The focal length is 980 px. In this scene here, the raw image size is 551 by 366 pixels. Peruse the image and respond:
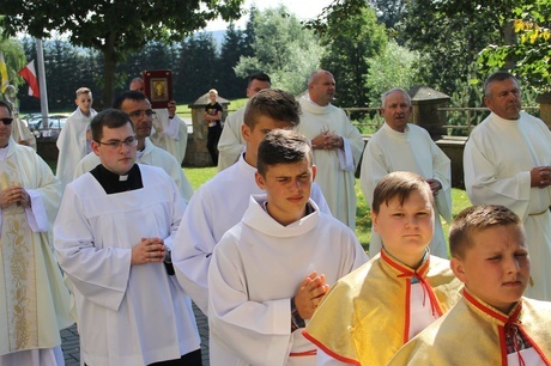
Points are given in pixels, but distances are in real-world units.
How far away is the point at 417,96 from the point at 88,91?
640 cm

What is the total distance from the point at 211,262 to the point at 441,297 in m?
1.04

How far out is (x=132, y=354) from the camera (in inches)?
205

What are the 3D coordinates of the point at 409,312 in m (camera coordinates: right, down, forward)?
(0.49, 0.47, 3.59)

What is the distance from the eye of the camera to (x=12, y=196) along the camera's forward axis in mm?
6797

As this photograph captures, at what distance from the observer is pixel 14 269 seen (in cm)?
696

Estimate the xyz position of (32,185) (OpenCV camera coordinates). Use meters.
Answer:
(-1.77, 0.02, 7.18)

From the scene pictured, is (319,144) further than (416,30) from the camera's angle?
No

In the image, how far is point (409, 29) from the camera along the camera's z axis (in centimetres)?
3241

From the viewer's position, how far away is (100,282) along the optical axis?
5.20m

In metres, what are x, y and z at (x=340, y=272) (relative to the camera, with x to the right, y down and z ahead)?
(0.28, 0.38, 4.18)

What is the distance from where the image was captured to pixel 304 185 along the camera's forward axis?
4.00 m

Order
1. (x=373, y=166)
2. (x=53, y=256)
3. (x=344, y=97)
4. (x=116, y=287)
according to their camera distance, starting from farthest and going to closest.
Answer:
1. (x=344, y=97)
2. (x=373, y=166)
3. (x=53, y=256)
4. (x=116, y=287)

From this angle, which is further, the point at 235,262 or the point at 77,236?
the point at 77,236

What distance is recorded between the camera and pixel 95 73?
76.6 metres

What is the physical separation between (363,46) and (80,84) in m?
37.2

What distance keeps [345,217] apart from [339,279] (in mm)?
6038

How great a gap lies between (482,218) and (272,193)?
3.71 ft

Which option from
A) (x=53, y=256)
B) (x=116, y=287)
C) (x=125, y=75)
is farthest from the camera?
(x=125, y=75)

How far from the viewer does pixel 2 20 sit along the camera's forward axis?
23.5m

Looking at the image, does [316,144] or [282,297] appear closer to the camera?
[282,297]

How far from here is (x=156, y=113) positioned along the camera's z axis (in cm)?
1420

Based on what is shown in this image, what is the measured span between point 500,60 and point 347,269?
11.7m
